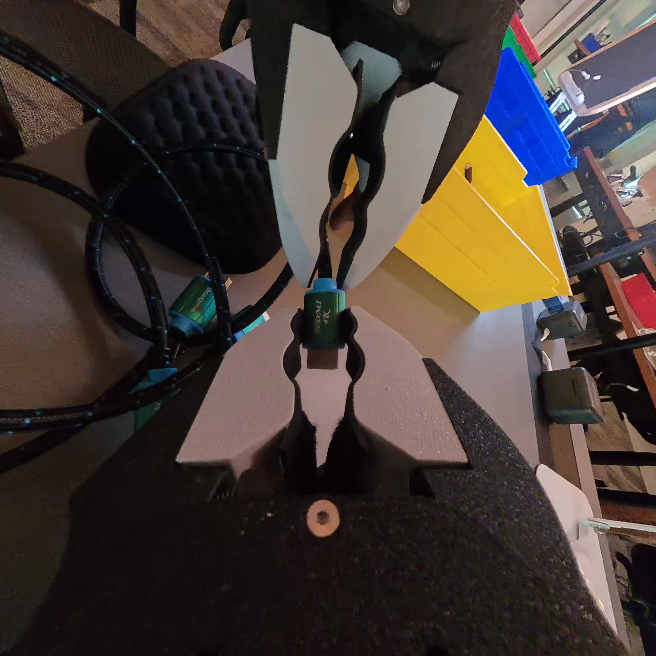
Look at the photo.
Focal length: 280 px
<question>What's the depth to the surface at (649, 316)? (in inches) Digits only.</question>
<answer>65.5</answer>
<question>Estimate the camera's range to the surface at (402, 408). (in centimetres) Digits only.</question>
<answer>7.7</answer>
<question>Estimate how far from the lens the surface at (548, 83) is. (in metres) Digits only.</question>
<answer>4.021</answer>
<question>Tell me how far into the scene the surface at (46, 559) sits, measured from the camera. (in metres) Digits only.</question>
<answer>0.108</answer>
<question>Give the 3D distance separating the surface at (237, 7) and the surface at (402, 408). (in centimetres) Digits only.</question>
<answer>104.1</answer>
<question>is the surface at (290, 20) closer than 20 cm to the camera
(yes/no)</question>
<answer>yes</answer>
